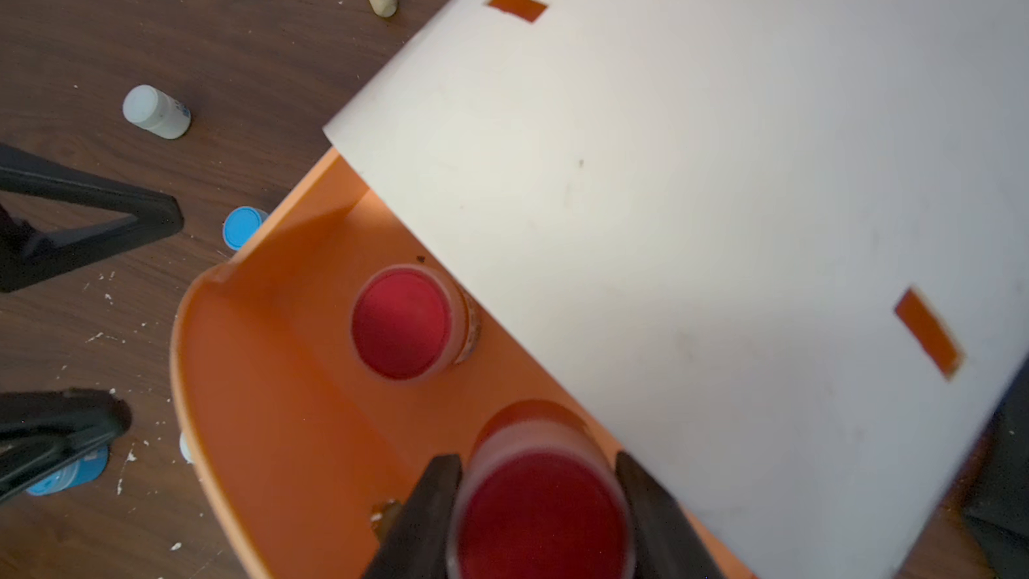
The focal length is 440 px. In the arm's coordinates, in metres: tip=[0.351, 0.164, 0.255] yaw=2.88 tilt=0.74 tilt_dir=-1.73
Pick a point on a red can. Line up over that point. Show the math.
Red can: at (543, 543)
Going straight down, the gripper lands at: (521, 483)
Offset right in the picture ≈ 0.007 m
Offset up in the picture ≈ -0.001 m
Picture right, in the arm's axes = (cos(yaw), sin(yaw)) = (cos(2.88), sin(2.88)) = (-0.966, 0.259)
Picture up, in the arm's axes = (-sin(yaw), cos(yaw)) = (-0.259, -0.966)
Move = offset right · picture right + offset up · picture up = 0.007 · (-0.966, 0.259) + (-0.001) · (-0.259, -0.966) = (-0.007, 0.003) m
Goal = tip + move = (0.351, 0.164) + (-0.007, 0.003) = (0.344, 0.167) m
Distance to move = √((-0.007)² + 0.003²) = 0.008 m
Lined up to begin with (within 0.02 m)? 0.008 < 0.02, so yes
